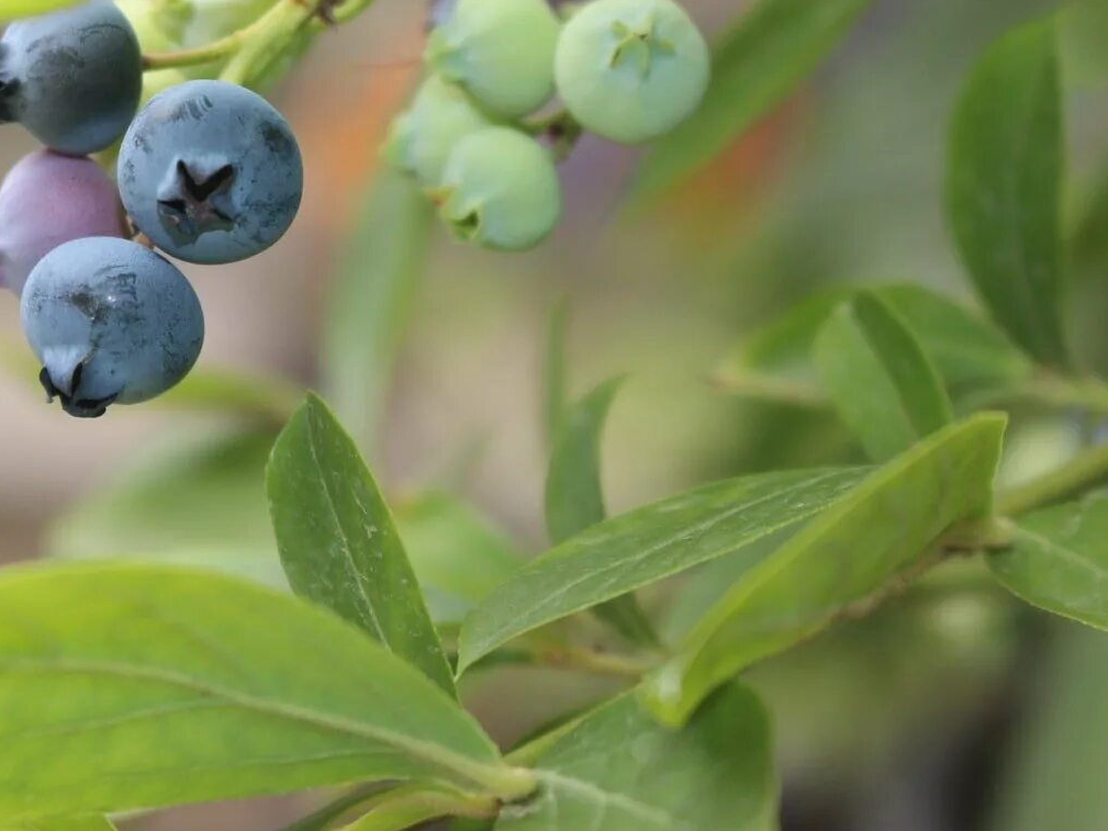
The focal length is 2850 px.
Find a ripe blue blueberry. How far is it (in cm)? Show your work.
Pixel: (109, 323)
Opposite edges: (22, 291), (198, 357)
Apparent size = √((198 - 22)² + (357 - 291)²) = 188 px
Actual size ≈ 1.3 cm
Distance = focal length × actual size / apparent size = 2850 × 1.3 / 188 = 19.7 cm
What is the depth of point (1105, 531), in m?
0.19
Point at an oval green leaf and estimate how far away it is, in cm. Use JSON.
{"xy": [144, 694], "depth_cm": 17.0}
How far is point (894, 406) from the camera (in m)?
0.21
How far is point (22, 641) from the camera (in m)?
0.17
